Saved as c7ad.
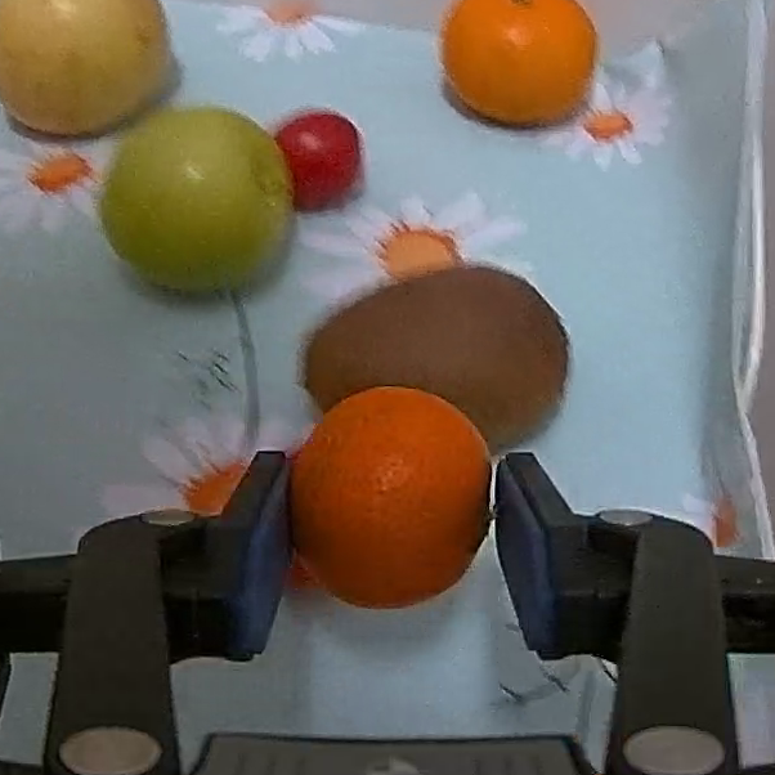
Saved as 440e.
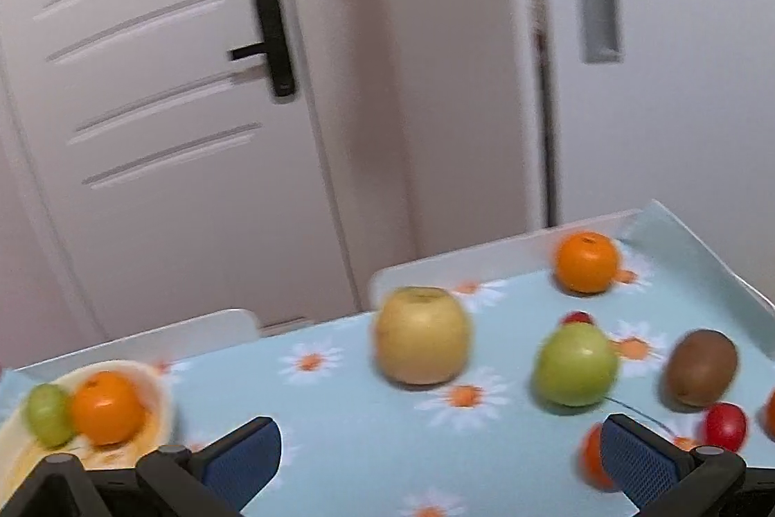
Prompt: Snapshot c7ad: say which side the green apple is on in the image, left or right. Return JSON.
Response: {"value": "left"}

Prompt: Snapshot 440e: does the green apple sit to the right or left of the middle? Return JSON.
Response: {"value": "right"}

